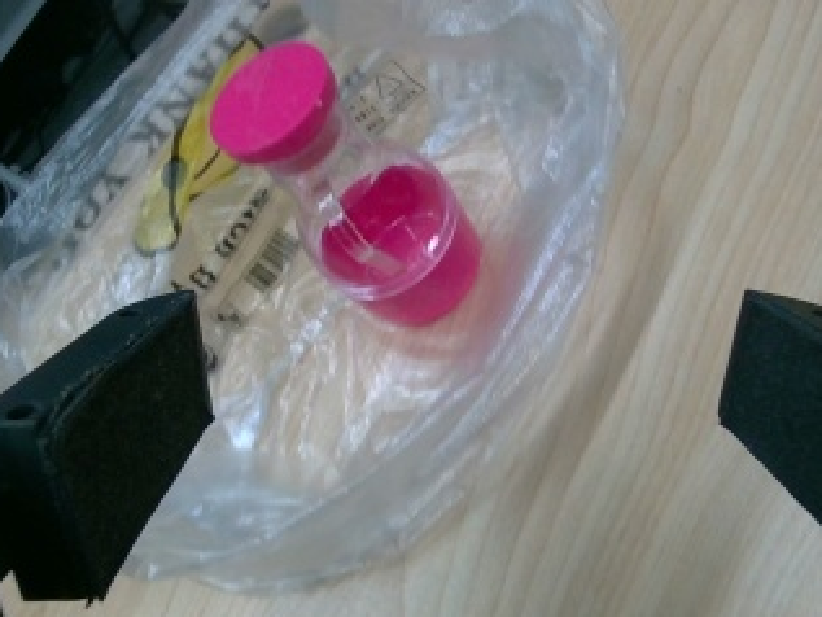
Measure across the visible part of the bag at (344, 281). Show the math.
Real size ≈ 24.6 cm
Edges: (31, 183), (561, 350)
Size in the image = √((561 - 31)² + (350 - 183)²) = 556 px
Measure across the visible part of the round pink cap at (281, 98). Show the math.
Real size ≈ 4.0 cm
Edges: (228, 152), (324, 57)
Size in the image = √((324 - 228)² + (152 - 57)²) = 135 px
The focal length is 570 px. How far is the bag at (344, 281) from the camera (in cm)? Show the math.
Distance = focal length × real size / size in the image = 570 × 24.6 / 556 = 25.2 cm
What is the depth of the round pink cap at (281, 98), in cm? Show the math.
Distance = focal length × real size / size in the image = 570 × 4.0 / 135 = 16.9 cm
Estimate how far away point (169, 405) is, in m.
0.084
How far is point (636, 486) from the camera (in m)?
0.197
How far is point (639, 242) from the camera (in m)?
0.229
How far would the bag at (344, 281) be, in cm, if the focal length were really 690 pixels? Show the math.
Distance = focal length × real size / size in the image = 690 × 24.6 / 556 = 30.5 cm
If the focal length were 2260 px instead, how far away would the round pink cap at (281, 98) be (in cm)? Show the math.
Distance = focal length × real size / size in the image = 2260 × 4.0 / 135 = 67.0 cm
